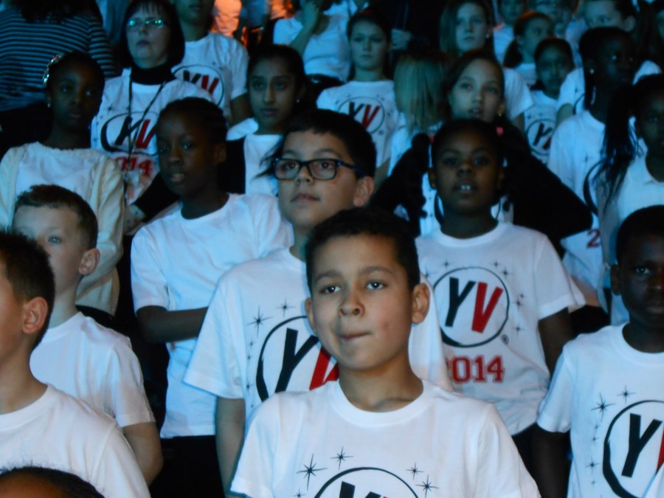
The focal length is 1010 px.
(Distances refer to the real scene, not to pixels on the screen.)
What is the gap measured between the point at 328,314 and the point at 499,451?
0.50 m

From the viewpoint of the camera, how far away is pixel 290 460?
2.32 m

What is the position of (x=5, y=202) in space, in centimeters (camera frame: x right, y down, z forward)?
(-134, -19, 415)

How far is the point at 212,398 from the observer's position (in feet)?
10.9

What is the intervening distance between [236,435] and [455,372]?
31.5 inches

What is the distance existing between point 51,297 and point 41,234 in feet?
1.83

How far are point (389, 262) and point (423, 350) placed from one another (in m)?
0.42

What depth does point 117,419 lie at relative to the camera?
2779 mm

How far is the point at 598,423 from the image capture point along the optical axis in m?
2.82

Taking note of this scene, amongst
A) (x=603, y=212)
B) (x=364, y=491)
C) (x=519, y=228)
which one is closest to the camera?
(x=364, y=491)

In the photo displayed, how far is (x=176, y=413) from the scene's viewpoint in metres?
3.36

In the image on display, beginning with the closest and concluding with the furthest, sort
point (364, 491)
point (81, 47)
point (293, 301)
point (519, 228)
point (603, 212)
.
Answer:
1. point (364, 491)
2. point (293, 301)
3. point (519, 228)
4. point (603, 212)
5. point (81, 47)

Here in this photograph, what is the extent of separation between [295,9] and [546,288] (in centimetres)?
431

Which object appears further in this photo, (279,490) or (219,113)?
(219,113)

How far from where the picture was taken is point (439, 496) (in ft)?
7.13

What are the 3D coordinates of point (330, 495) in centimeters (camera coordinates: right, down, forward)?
(0, 55, 223)

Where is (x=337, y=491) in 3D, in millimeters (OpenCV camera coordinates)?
(12, 536, 2225)

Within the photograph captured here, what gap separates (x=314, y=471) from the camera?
7.43ft

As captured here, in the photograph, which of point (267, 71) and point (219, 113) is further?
point (267, 71)

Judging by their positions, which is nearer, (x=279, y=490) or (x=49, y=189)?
(x=279, y=490)

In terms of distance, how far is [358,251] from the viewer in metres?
2.43

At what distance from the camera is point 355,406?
234cm

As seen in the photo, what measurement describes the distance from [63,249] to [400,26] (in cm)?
458
